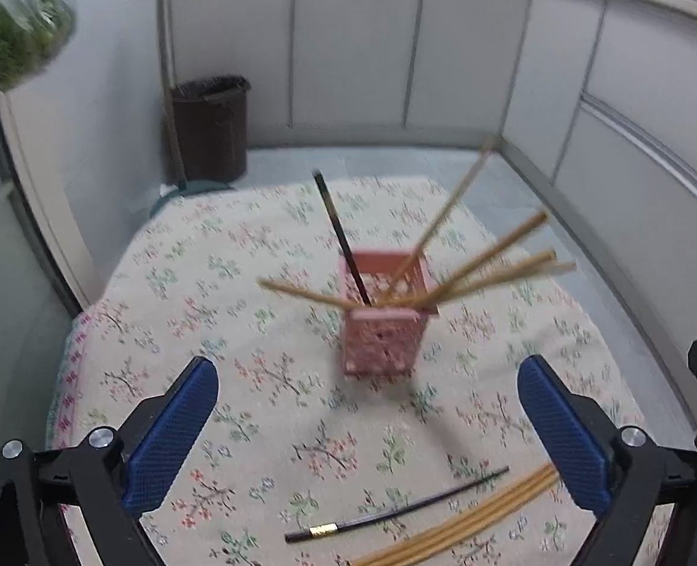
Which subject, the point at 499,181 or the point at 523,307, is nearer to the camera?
the point at 523,307

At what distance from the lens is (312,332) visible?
0.388m

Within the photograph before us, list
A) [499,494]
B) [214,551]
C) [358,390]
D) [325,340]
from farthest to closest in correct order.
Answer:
[325,340] > [358,390] > [499,494] > [214,551]

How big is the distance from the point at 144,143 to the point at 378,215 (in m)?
0.739

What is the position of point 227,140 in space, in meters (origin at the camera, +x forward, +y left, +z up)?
(0.964, 0.354, 0.403)

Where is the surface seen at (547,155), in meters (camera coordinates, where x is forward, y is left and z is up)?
(1.026, -0.648, 0.409)

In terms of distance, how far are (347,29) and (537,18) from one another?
65.7cm

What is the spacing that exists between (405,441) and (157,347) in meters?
0.272

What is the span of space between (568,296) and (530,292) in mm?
58

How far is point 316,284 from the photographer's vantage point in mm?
428

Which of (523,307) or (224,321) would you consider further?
(523,307)

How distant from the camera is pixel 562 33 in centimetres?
79.7

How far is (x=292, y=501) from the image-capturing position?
0.868ft

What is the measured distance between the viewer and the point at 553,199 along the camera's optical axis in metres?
1.040

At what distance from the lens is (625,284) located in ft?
2.500

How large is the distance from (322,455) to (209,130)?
0.912 metres

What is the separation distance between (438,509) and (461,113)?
1312mm

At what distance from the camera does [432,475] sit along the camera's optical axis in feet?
0.928

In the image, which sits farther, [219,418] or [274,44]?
[274,44]

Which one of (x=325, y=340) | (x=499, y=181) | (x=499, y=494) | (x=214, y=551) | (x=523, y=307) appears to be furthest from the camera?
(x=499, y=181)

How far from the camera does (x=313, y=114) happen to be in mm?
1178

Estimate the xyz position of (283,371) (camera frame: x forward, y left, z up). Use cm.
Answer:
(35.6, 6.5, -8.8)

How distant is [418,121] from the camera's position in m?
1.242
